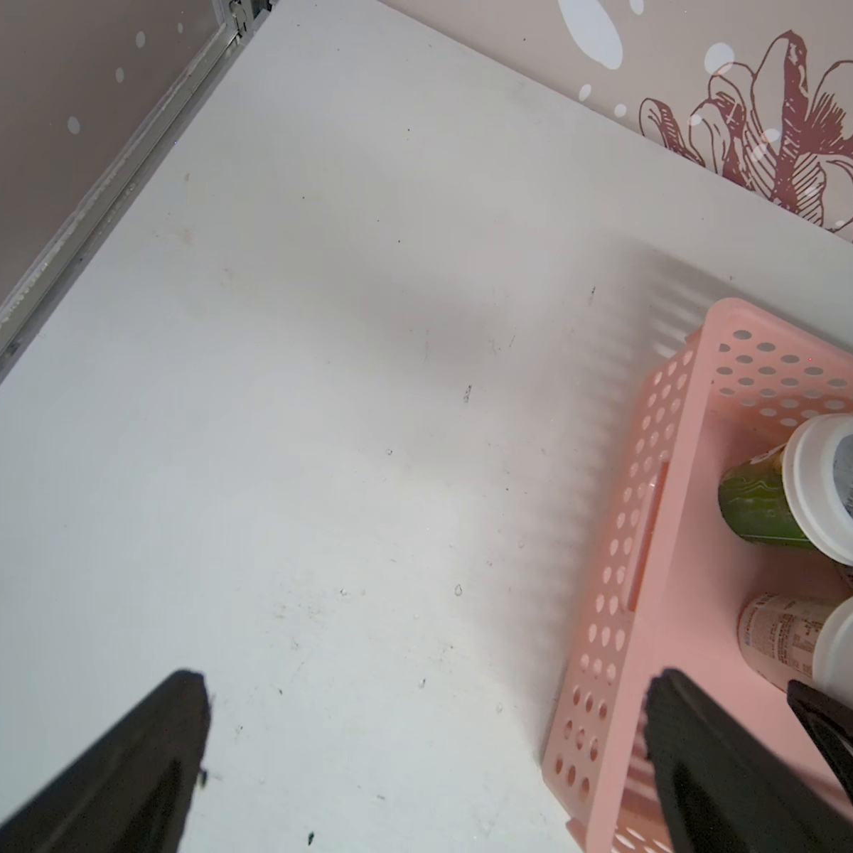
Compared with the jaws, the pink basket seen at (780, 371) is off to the right.
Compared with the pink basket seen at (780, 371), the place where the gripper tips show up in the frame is lower.
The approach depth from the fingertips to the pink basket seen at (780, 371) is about 19.2 centimeters.
